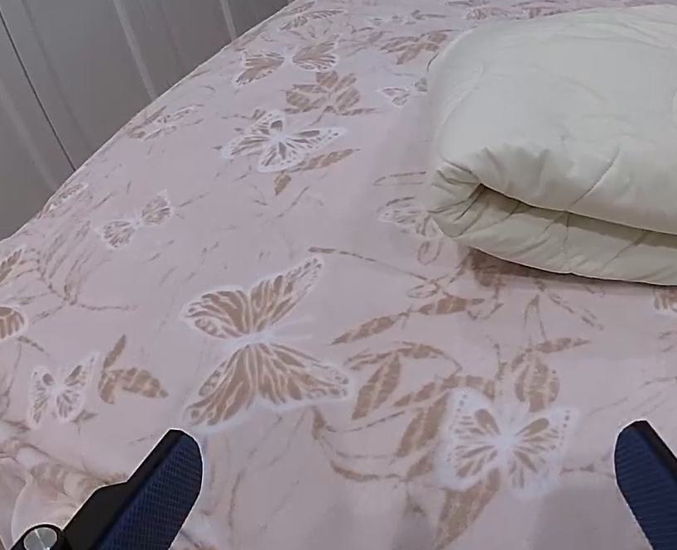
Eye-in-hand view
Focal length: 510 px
Seen from the camera, the spot at (373, 123) lies at a depth of 476 mm.
From where the picture was taken, the spot at (304, 8) is about 787 mm away.
Relative to the camera, the spot at (95, 169) sits at a depth of 528 mm.
The depth of the spot at (482, 512) is 215 mm.
Along the camera's viewing axis, the spot at (46, 122) is 1021 mm out.
The estimated distance from the spot at (213, 2) to the spot at (95, 169) is 1154 mm.
Comparing the spot at (427, 328) with the spot at (213, 2), the object at greater depth is the spot at (213, 2).
